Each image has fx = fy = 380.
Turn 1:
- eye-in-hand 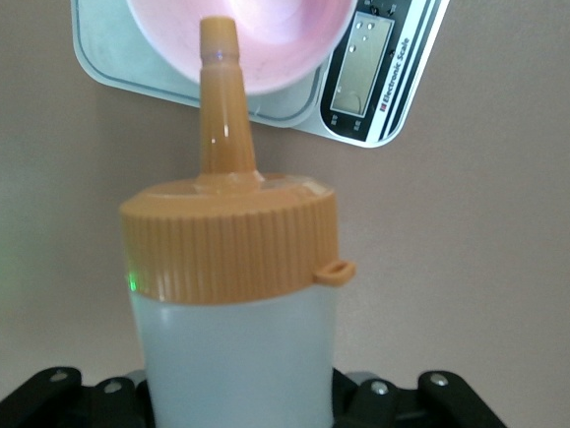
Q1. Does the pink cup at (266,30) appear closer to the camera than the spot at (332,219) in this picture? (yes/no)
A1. Yes.

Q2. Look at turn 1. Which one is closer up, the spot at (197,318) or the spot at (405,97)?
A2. spot at (197,318)

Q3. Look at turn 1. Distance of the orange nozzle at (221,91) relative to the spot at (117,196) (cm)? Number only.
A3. 19.1

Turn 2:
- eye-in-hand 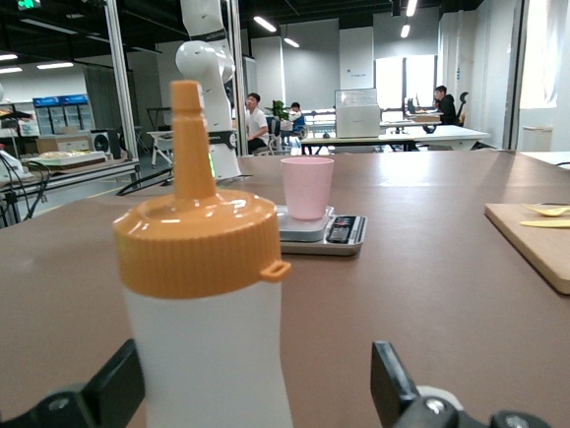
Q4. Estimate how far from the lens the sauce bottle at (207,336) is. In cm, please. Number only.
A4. 11.9

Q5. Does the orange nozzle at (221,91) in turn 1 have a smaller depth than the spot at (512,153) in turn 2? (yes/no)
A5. Yes.

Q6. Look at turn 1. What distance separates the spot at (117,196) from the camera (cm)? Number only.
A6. 31.1

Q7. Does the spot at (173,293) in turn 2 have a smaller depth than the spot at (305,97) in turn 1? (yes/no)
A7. Yes.

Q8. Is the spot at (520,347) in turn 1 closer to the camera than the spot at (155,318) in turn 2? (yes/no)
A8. No.

